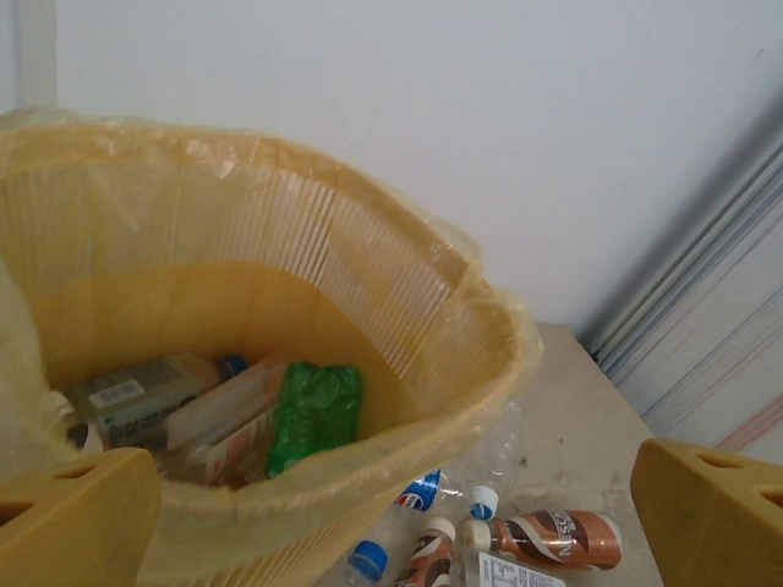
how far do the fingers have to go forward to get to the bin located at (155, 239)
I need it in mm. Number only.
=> 235
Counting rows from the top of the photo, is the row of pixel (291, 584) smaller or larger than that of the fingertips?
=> larger
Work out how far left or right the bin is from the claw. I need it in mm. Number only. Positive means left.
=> 159
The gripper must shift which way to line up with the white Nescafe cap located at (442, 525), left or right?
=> right
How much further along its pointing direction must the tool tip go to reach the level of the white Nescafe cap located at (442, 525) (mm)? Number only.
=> 248
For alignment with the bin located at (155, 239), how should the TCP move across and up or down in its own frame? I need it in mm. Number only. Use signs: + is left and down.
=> 159, 38
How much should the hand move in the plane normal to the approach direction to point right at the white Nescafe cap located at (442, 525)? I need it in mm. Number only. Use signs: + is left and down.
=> -52, 339
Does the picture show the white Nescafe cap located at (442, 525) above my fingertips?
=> no
